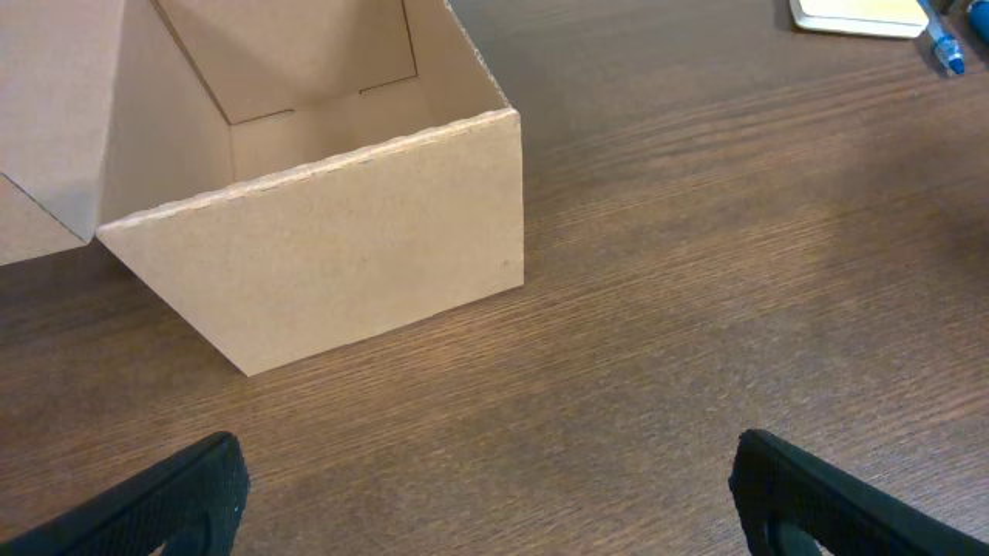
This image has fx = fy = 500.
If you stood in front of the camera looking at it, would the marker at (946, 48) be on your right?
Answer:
No
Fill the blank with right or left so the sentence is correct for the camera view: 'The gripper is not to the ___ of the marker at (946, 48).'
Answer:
Right
